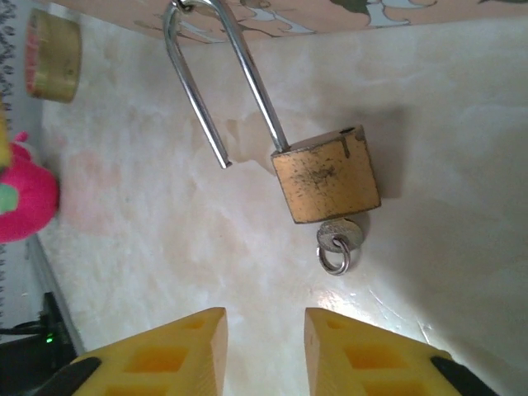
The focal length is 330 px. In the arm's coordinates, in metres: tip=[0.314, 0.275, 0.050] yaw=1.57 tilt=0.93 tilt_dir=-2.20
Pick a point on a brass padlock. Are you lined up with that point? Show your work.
Brass padlock: at (326, 181)
Spot straight below the gripper: (341, 300)
Error right in the picture ≈ 0.009 m (measured parallel to the ground, though from here the point appears left of the landing spot)
Error up in the picture ≈ 0.042 m
Picture right, in the arm's axes = (cos(yaw), sin(yaw)) = (cos(1.57), sin(1.57)) = (0.001, 1.000)
Picture up, in the arm's axes = (-sin(yaw), cos(yaw)) = (-1.000, 0.001)
Move = error right * picture right + error up * picture up = 0.009 * (0.001, 1.000) + 0.042 * (-1.000, 0.001) = (-0.042, 0.009) m
Goal = tip + move = (0.314, 0.275) + (-0.042, 0.009) = (0.272, 0.284) m
Length of the move = sqrt((-0.042)^2 + 0.009^2) = 0.043 m
Lined up (within 0.02 m)? 0.043 >= 0.02, so no
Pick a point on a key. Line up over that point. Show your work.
Key: at (338, 235)
Spot straight below the gripper: (341, 300)
Error right in the picture ≈ 0.000 m
Error up in the picture ≈ 0.024 m
Picture right, in the arm's axes = (cos(yaw), sin(yaw)) = (cos(1.57), sin(1.57)) = (0.001, 1.000)
Picture up, in the arm's axes = (-sin(yaw), cos(yaw)) = (-1.000, 0.001)
Move = error right * picture right + error up * picture up = 0.000 * (0.001, 1.000) + 0.024 * (-1.000, 0.001) = (-0.024, 0.000) m
Goal = tip + move = (0.314, 0.275) + (-0.024, 0.000) = (0.290, 0.275) m
Length of the move = sqrt((-0.024)^2 + 0.000^2) = 0.024 m
Lined up to begin with (within 0.02 m)? 0.024 >= 0.02, so no
